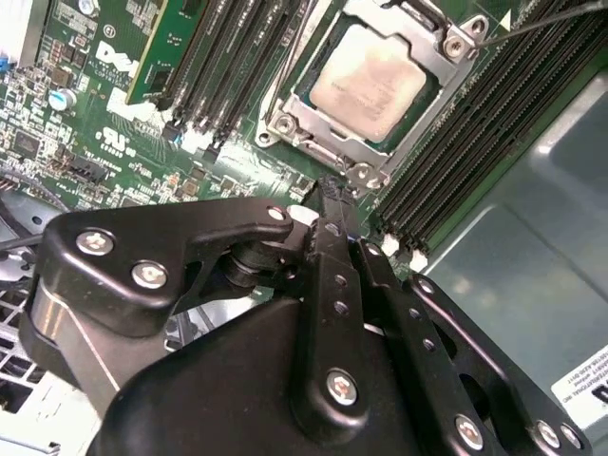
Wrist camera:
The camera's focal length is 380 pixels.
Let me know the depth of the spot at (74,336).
6.6 cm
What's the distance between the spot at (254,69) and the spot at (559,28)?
13.7 cm
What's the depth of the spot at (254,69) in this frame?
17.2 cm
